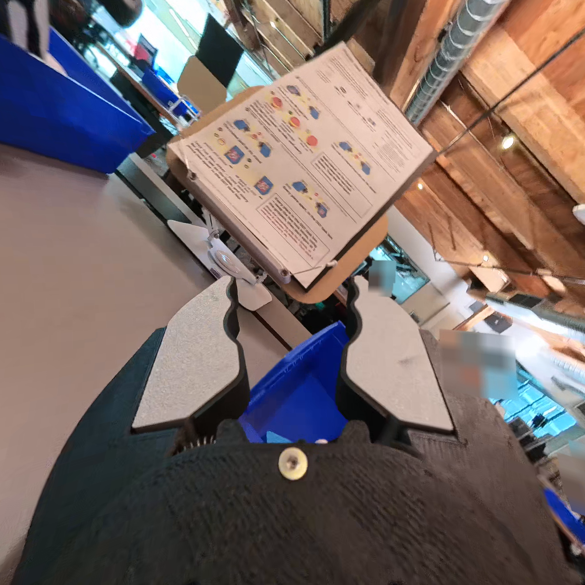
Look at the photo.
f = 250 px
**What's the distance to the instruction board near (300, 164) from the camera position? [metres] Tell me briefly.**
I'd estimate 0.41 m.

**Is the distance from the camera to the spot at pixel (380, 176) smaller than the distance from the camera to the metal duct near (449, 54)? True or false?**
True

**Is the spot at pixel (107, 262) located more distant from the camera compared to the spot at pixel (402, 8)? True or false?**
False

**In this picture, how far from the camera is the spot at pixel (101, 35)? [metres] Tell me briefly.**
Looks like 3.63 m.

**How far away from the viewer does the spot at pixel (102, 15) sit? [metres] Tell me briefly.**
3.69 m from the camera.

**The spot at pixel (404, 75) or the spot at pixel (25, 491), which one's closer? Tell me briefly.**
The closer one is the spot at pixel (25, 491).

